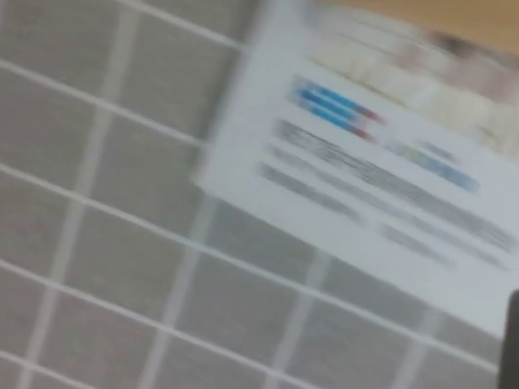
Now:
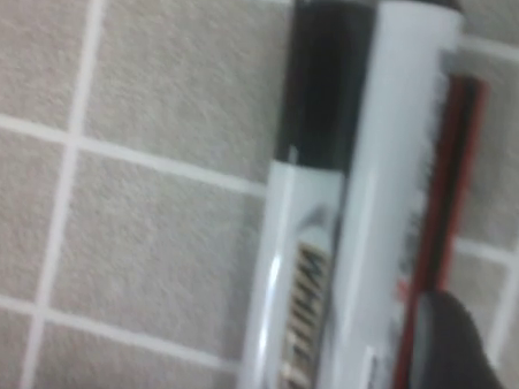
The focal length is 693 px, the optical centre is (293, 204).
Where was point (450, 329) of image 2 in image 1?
on the gripper
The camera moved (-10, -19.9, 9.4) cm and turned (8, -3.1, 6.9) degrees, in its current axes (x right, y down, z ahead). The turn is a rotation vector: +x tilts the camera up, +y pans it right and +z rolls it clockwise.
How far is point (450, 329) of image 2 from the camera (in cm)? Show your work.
Same point in image 1: it moves with the camera, so can't triangulate
Estimated depth: about 9.8 cm
